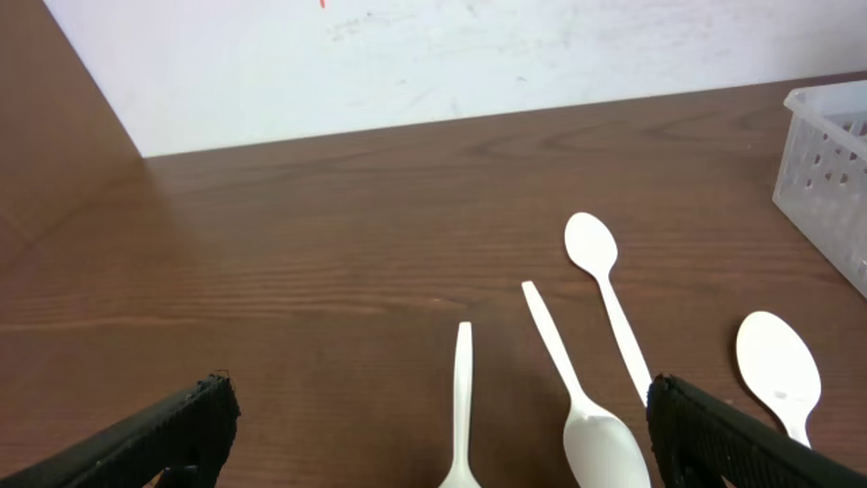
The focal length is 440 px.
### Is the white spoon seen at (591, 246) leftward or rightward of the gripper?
right

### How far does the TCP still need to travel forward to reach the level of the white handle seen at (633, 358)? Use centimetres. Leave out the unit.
14.2

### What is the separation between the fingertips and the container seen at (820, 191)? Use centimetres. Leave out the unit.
34.5

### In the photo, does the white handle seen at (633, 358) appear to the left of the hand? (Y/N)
N.

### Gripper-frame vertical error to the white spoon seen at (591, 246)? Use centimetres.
down: 8.2

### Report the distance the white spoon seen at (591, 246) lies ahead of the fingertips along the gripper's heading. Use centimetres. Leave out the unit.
24.2

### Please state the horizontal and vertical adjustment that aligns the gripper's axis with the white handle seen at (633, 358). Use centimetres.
right: 12.2, down: 11.0

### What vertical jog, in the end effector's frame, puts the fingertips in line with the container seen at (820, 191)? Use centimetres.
down: 2.8

